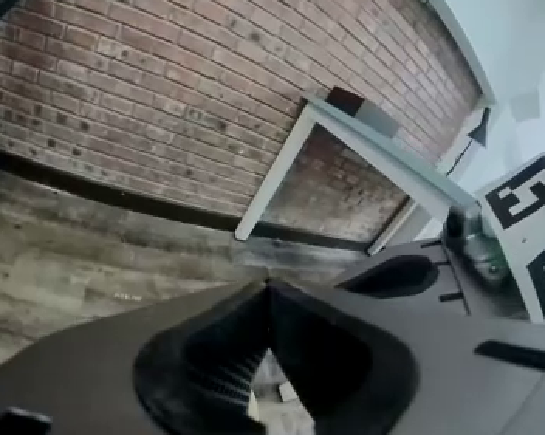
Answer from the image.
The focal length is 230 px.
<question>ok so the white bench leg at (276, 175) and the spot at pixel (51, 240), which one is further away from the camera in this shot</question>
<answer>The white bench leg at (276, 175).</answer>
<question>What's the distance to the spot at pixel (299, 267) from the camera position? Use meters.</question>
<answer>1.254 m.</answer>
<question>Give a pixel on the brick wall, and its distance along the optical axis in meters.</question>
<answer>(185, 36), 0.570 m</answer>
